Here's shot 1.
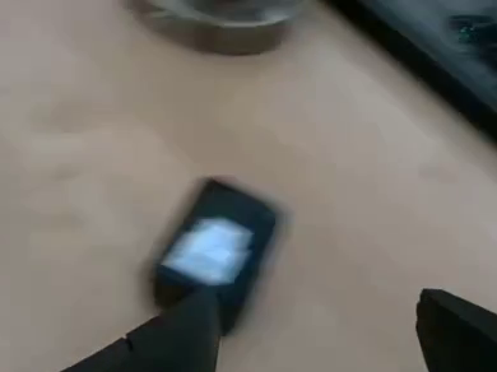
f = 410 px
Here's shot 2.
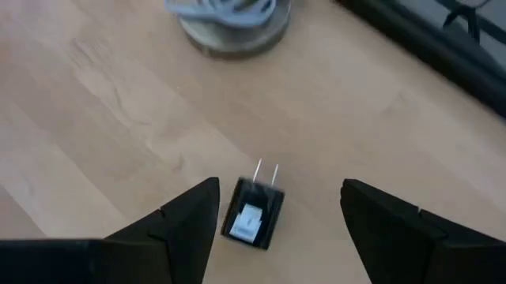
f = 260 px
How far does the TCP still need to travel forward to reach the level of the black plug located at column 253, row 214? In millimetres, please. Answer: 33 millimetres
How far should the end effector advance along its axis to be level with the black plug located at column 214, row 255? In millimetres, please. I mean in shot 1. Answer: 19 millimetres
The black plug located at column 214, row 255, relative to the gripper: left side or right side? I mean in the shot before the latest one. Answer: left
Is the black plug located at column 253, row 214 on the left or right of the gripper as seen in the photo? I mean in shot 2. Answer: left
